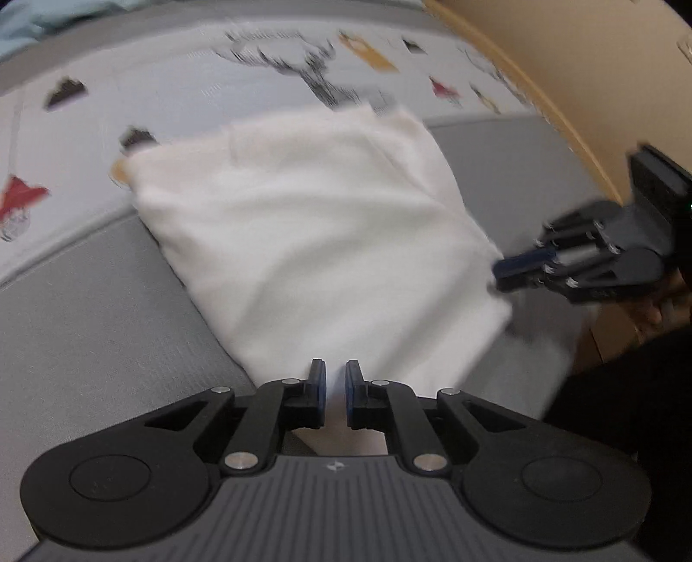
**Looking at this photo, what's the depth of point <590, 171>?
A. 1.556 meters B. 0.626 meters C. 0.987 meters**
B

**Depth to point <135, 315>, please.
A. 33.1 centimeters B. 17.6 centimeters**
B

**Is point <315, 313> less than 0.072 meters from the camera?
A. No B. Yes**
A

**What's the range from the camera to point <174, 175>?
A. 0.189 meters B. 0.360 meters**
A

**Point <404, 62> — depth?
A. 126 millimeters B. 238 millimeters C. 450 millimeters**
C

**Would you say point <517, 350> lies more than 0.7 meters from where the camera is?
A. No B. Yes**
A

